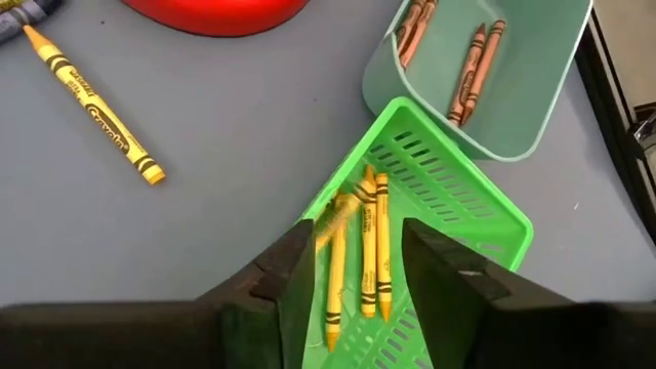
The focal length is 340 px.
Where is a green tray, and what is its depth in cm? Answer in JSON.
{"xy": [443, 193], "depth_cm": 20.0}
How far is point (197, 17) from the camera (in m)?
0.17
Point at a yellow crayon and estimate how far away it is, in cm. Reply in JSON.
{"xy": [53, 56], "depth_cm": 15.5}
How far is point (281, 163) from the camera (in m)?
0.20
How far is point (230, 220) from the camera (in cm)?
18.4
